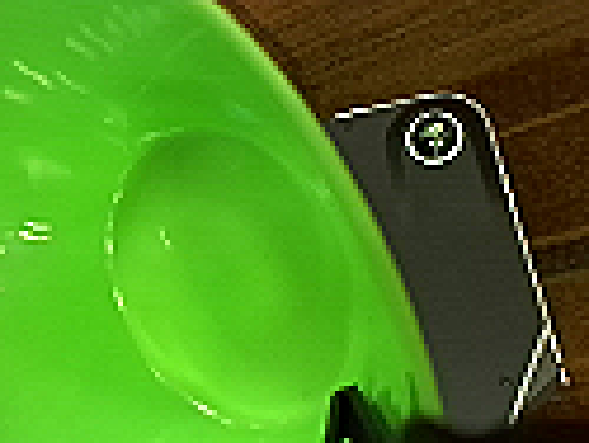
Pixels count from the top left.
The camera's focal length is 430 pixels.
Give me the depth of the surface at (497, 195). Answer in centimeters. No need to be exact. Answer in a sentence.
The estimated depth of the surface at (497, 195) from the camera is 40 cm.

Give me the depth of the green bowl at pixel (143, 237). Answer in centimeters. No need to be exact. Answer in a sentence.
The estimated depth of the green bowl at pixel (143, 237) from the camera is 17 cm.

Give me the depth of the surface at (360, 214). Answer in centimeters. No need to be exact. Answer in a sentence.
The estimated depth of the surface at (360, 214) from the camera is 9 cm.

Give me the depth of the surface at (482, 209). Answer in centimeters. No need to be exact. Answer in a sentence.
The estimated depth of the surface at (482, 209) from the camera is 40 cm.

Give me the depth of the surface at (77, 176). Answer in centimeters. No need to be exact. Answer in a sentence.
The estimated depth of the surface at (77, 176) from the camera is 17 cm.

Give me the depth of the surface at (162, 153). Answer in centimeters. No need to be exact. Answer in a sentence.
The estimated depth of the surface at (162, 153) from the camera is 16 cm.

